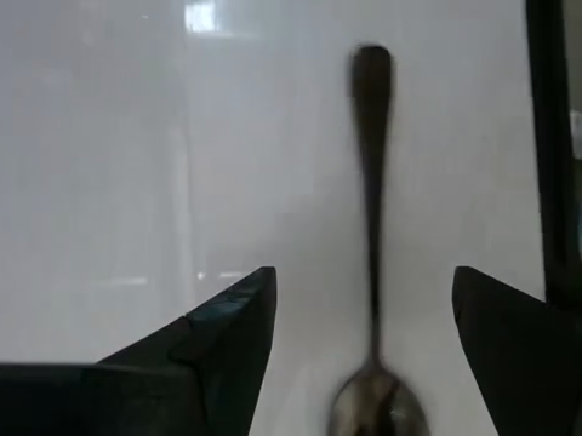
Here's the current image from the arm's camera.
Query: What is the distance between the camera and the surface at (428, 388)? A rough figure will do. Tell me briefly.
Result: Maybe 166 millimeters.
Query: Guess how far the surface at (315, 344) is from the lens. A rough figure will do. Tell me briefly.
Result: 170 millimeters, roughly.
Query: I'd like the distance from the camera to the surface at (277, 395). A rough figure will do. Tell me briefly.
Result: The depth is 170 millimeters.
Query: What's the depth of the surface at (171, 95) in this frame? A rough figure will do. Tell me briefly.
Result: Looks like 174 millimeters.
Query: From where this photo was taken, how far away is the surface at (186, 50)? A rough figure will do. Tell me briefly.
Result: The surface at (186, 50) sits about 174 millimeters away.
